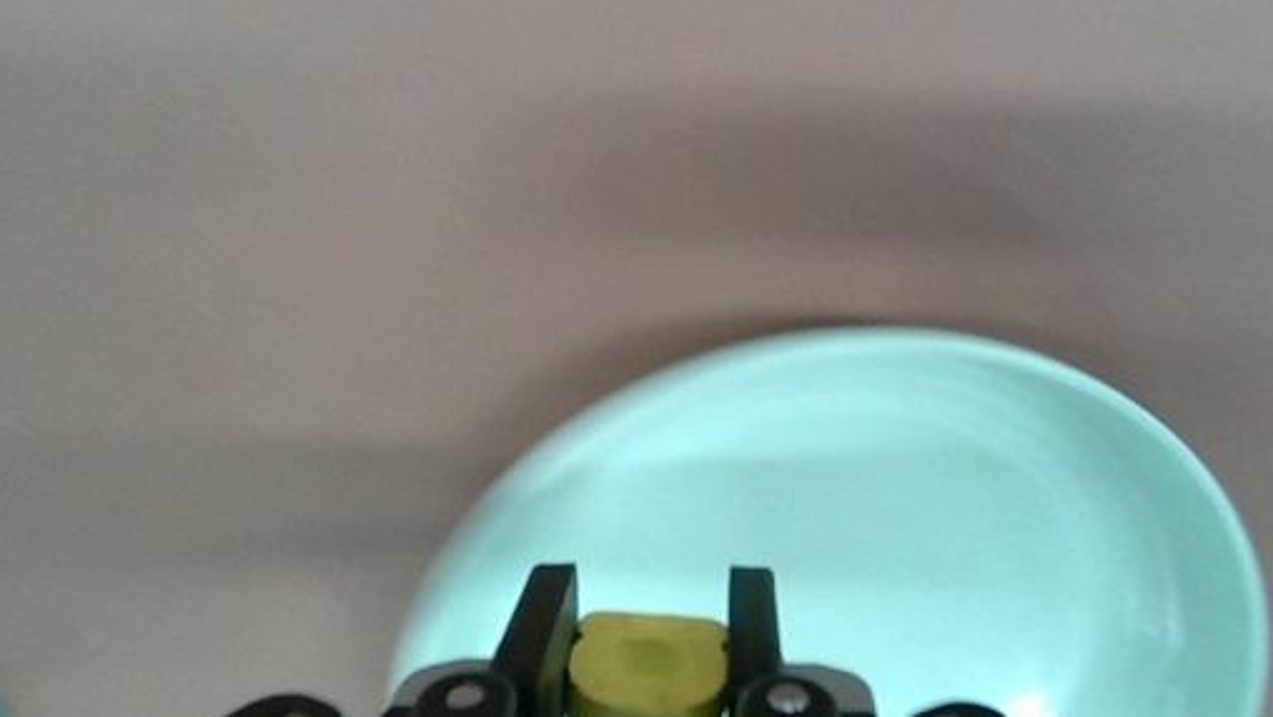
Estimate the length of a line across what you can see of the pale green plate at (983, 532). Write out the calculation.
Real size ≈ 17.0 cm
Edge pixels: (509, 473), (1266, 625)
Apparent size = sqrt((1266 - 509)^2 + (625 - 473)^2) = 772 px
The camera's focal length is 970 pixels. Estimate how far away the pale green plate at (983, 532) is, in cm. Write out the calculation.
Depth = focal length * real size / apparent size = 970 * 17.0 / 772 = 21.4 cm
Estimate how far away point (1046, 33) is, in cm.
19.8
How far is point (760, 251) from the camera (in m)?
0.207
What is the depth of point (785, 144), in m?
0.200
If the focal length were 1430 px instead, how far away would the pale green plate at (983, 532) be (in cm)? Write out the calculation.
Depth = focal length * real size / apparent size = 1430 * 17.0 / 772 = 31.5 cm
